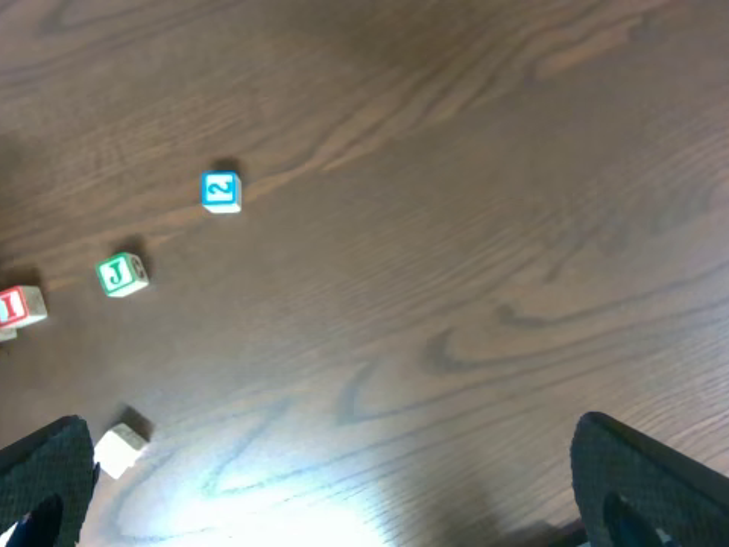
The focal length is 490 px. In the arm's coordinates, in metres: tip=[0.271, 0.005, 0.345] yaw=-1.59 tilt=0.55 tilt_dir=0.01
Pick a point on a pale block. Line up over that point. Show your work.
Pale block: pixel (17, 306)
Spot straight below the gripper: (335, 355)
Offset right in the image ≈ -0.277 m
Offset up in the image ≈ 0.043 m
Image right, in the arm's axes = (cos(yaw), sin(yaw)) = (cos(-1.59), sin(-1.59)) = (-0.019, -1.000)
Image up, in the arm's axes = (-sin(yaw), cos(yaw)) = (1.000, -0.019)
Move = offset right · image right + offset up · image up = -0.277 · (-0.019, -1.000) + 0.043 · (1.000, -0.019) = (0.048, 0.276) m
Goal = tip + move = (0.271, 0.005) + (0.048, 0.276) = (0.319, 0.281) m
Length of the move = √(0.048² + 0.276²) = 0.280 m
Already lined up (within 0.02 m)? 0.280 ≥ 0.02, so no
